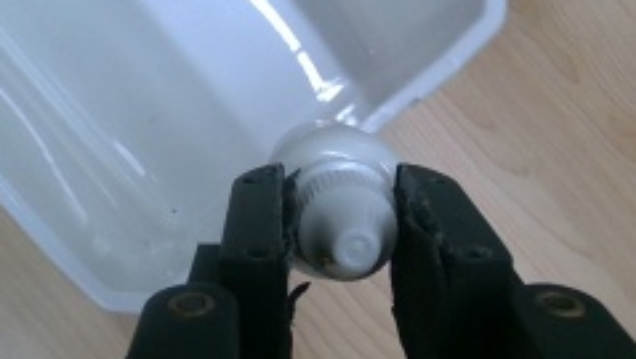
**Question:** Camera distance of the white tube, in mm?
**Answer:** approx. 96 mm

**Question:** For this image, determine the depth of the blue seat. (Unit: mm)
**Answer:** I can't find the blue seat in this picture.

